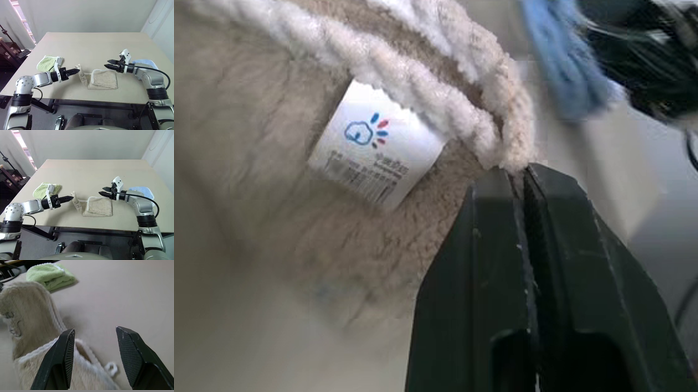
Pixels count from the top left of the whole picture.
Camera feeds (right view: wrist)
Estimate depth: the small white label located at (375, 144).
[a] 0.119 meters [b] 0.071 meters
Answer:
[a] 0.119 meters
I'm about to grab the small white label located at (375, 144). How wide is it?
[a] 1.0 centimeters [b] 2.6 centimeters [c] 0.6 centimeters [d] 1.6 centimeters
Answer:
[b] 2.6 centimeters
